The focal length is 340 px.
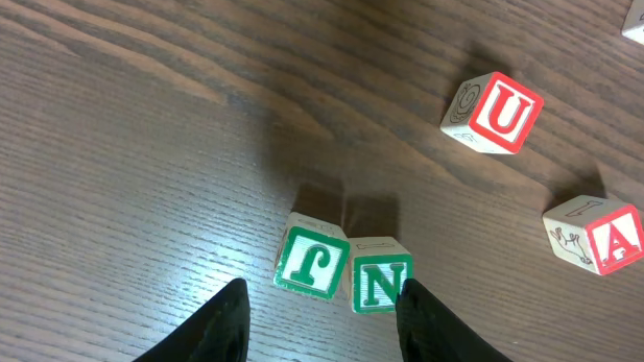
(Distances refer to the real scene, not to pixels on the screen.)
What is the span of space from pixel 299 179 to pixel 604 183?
7.29 inches

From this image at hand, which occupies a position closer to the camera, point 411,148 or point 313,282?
point 313,282

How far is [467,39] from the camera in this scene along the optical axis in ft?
0.610

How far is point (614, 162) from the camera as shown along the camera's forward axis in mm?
204

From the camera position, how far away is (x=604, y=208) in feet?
0.588

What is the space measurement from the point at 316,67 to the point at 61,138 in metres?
0.135

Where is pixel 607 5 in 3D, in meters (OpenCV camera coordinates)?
(0.164, -0.101, 0.193)

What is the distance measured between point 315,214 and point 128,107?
0.364 ft

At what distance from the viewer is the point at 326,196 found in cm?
18.6

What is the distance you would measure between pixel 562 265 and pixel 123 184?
10.12 inches

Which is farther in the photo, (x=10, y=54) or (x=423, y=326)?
(x=10, y=54)

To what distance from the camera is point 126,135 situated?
171 mm

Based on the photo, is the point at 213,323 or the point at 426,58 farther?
the point at 426,58

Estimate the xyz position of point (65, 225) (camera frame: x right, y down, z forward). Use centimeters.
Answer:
(-13.3, 2.3, 17.3)

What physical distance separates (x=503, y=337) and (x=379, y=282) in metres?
0.107

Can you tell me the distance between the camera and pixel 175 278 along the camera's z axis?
18.2cm

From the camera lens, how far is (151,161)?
0.572 feet

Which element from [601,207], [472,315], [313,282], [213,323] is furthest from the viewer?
[472,315]

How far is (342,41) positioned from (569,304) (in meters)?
0.211

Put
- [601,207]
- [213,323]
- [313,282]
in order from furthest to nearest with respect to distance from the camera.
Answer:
[601,207]
[313,282]
[213,323]

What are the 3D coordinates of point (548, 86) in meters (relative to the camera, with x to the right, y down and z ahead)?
(0.131, -0.055, 0.194)

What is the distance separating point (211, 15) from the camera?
0.558 feet

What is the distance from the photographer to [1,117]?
16.4 centimetres
